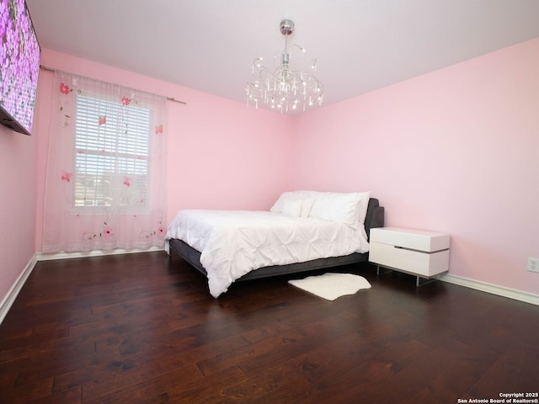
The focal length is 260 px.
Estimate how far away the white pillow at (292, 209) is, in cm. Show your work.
Edge pixels: (281, 209), (301, 209)
Actual size ≈ 27.1 cm
Apparent size = 301 - 281 = 20 px
Distance = focal length × actual size / apparent size = 260 × 27.1 / 20 = 352.3 cm
